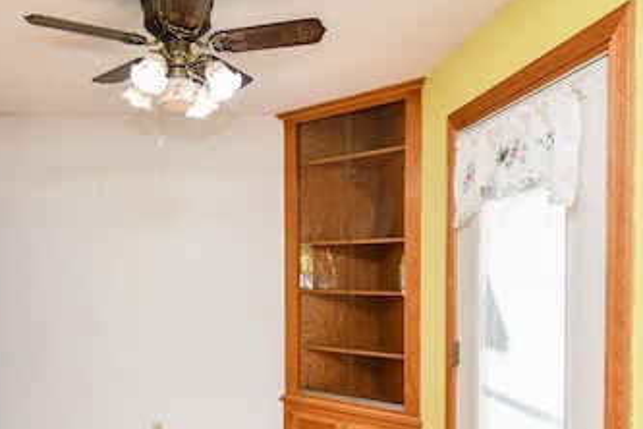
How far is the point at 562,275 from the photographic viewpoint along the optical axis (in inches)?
77.2

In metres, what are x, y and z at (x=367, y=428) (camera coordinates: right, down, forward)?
(0.26, 1.24, 3.10)

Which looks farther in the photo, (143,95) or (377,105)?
(377,105)

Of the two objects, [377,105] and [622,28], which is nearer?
[622,28]

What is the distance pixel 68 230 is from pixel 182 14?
2.12 m

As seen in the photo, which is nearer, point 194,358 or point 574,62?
point 574,62

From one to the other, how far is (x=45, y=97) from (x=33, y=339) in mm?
1518

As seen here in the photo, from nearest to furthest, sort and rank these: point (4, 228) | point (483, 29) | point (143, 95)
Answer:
1. point (143, 95)
2. point (483, 29)
3. point (4, 228)

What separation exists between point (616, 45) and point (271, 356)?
2.46 metres

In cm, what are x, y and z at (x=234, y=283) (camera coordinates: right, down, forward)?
(-58, 45, 347)

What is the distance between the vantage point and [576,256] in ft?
6.21

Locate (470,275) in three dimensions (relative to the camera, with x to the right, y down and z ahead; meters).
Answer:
(0.64, 0.29, 2.60)

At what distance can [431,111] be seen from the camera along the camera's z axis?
3.05m

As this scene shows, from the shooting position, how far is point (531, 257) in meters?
2.15

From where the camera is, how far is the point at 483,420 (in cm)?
242

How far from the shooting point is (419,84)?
3130mm

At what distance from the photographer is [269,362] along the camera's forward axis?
3.45 meters

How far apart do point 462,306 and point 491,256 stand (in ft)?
1.05

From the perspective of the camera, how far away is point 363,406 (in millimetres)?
3145

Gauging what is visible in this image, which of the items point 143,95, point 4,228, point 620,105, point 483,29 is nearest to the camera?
point 620,105

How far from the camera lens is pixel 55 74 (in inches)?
104

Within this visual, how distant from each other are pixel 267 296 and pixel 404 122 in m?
1.32

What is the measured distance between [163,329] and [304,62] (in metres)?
1.83
